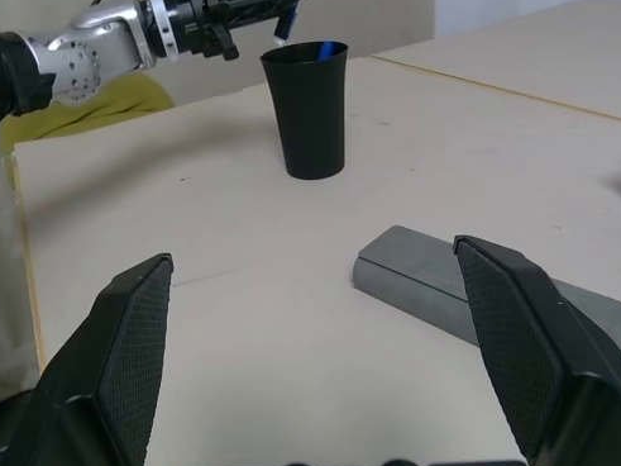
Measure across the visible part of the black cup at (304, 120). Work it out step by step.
Actual size ≈ 13.5 cm
Opposite edges: (304, 43), (304, 179)
Apparent size = 179 - 43 = 136 px
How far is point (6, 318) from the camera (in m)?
1.250
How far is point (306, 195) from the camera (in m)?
0.476
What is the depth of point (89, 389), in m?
0.080
